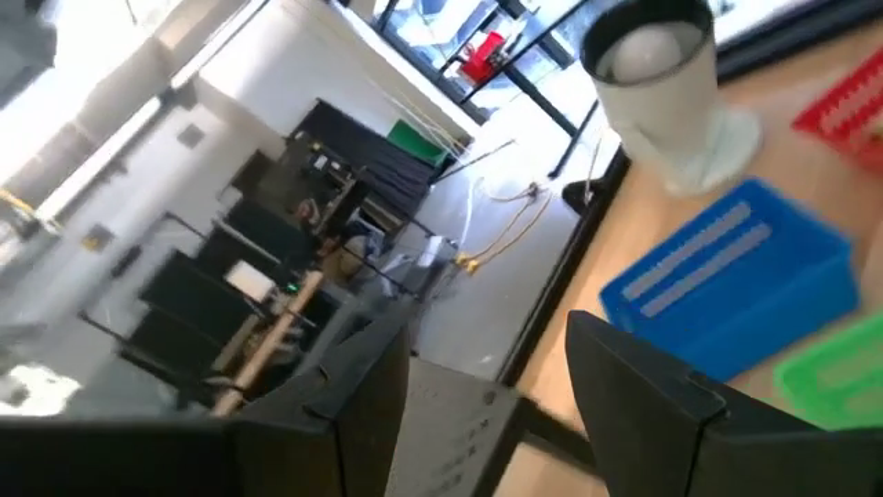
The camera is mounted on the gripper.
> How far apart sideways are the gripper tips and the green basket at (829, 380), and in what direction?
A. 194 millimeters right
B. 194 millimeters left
A. 194 millimeters right
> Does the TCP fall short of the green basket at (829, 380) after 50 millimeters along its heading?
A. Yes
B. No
A. Yes
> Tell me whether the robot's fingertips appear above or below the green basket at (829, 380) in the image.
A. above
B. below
A. above
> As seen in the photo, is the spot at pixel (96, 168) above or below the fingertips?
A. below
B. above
B. above
